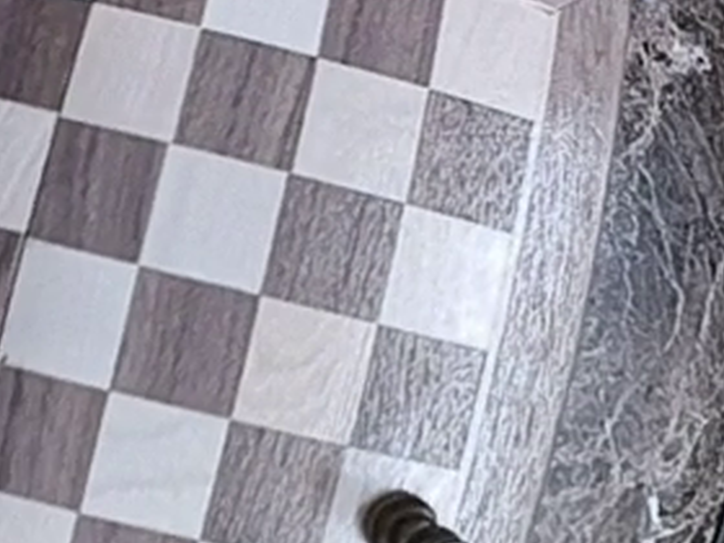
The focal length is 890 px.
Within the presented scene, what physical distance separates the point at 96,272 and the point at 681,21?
0.658 ft

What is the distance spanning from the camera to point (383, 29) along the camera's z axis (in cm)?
22.3

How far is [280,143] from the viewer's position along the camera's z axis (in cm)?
21.5

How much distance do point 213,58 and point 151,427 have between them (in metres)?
0.09

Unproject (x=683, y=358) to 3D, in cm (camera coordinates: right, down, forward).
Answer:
(10.1, 2.6, 26.5)

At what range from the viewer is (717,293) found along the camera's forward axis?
0.27 metres

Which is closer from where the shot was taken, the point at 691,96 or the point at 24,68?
the point at 24,68

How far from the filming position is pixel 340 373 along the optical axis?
215 mm

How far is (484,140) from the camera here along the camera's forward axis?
22.8 cm

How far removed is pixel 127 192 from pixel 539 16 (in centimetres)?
12.0

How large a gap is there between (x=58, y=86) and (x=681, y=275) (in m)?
0.19

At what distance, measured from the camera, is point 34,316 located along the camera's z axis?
19.9cm

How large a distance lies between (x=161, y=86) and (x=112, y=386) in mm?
74

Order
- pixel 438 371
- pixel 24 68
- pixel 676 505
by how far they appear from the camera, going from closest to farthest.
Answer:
pixel 24 68, pixel 438 371, pixel 676 505

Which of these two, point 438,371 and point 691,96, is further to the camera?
point 691,96

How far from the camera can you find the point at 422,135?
0.735 feet

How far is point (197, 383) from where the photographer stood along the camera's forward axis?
0.679 ft

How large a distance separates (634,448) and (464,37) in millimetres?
130

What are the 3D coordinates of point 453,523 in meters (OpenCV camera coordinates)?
(0.025, 0.063, 0.220)

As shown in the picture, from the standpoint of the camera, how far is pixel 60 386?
0.20 meters

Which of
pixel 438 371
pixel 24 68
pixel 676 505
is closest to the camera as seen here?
pixel 24 68

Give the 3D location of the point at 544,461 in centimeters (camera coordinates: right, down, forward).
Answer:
(4.9, 4.9, 22.7)
